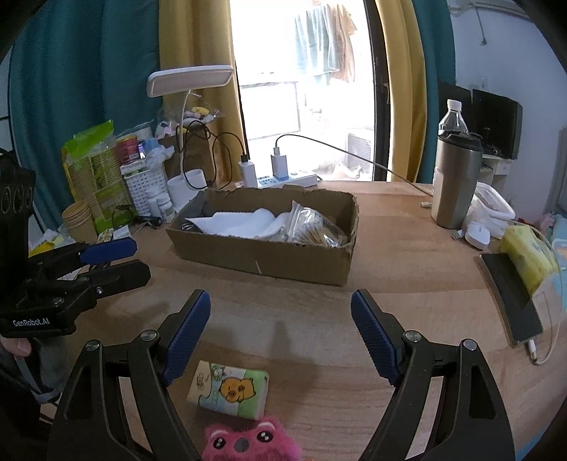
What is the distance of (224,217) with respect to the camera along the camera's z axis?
1.027 feet

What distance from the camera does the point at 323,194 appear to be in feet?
1.05

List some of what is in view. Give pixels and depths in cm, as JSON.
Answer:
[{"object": "tissue pack", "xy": [229, 388], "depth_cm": 14.3}, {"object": "table", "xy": [408, 270], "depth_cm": 25.7}]

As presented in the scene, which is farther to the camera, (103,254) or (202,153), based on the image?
(202,153)

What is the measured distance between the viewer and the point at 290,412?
14.1 centimetres

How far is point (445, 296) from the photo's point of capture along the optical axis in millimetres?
207

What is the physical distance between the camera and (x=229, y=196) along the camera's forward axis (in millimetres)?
374

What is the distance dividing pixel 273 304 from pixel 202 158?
1.390ft

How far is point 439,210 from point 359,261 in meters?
0.19

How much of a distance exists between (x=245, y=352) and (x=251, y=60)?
2.09m

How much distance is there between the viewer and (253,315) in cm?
23.7

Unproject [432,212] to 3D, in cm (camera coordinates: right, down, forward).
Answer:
(28.6, -3.8, 33.7)

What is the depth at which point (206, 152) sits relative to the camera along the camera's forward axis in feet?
1.66

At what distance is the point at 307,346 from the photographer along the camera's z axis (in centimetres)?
19.7

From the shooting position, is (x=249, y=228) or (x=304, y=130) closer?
(x=249, y=228)

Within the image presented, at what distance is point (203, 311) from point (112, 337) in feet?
0.78

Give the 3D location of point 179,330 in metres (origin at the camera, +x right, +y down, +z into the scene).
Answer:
(-0.042, 0.041, 0.078)
